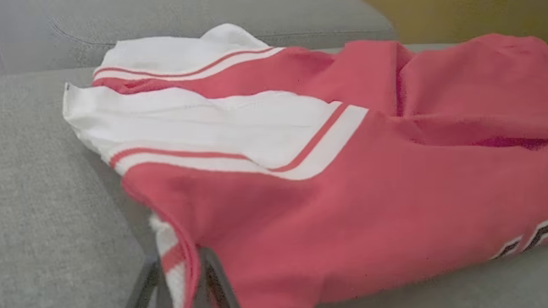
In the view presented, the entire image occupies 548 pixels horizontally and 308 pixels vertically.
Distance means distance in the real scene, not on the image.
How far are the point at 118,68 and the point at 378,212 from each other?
0.19 m

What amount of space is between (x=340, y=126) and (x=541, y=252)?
10.7 centimetres

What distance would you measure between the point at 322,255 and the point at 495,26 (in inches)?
29.27

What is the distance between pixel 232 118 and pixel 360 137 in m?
0.06

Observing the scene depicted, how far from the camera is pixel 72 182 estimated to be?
0.17 meters

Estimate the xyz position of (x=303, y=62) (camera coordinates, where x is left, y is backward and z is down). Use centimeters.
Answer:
(-1.8, -30.5, -6.1)

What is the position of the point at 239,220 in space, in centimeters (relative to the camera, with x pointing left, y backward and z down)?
(1.0, -12.8, 2.0)

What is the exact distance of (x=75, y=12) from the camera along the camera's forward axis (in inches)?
19.41

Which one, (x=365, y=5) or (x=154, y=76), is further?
(x=365, y=5)

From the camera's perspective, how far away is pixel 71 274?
0.13 metres

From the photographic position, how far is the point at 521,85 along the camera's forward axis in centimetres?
35.3

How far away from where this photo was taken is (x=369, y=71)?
0.29 metres

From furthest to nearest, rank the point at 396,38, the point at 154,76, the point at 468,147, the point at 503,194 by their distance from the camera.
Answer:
the point at 396,38
the point at 154,76
the point at 468,147
the point at 503,194

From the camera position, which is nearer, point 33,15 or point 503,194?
point 503,194

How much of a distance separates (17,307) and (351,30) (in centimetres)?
61.7

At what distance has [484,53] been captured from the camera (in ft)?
1.26

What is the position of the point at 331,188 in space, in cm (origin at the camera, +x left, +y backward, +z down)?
(-2.1, -16.2, 1.3)

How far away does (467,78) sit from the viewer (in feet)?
1.13

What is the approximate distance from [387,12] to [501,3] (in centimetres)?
16.5

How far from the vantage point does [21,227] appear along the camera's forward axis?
0.14 metres

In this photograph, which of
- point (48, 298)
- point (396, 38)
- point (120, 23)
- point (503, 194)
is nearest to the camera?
point (48, 298)

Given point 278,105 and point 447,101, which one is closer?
point 278,105

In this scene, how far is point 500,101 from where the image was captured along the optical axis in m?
0.31
